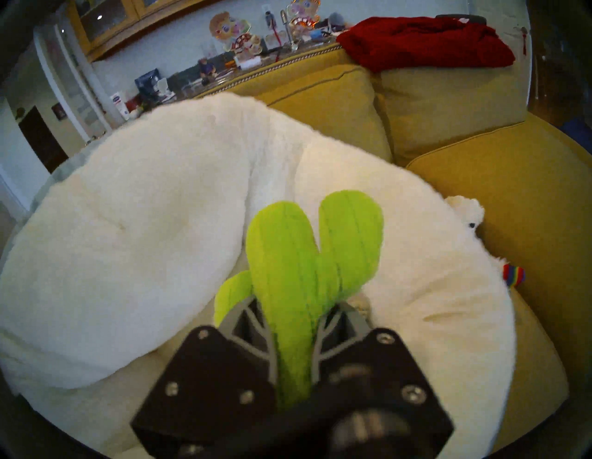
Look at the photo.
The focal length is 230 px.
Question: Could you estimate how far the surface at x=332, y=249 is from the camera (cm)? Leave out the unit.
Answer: 9

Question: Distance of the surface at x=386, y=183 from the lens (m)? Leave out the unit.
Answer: 0.21

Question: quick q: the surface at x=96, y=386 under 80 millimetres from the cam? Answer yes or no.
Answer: No

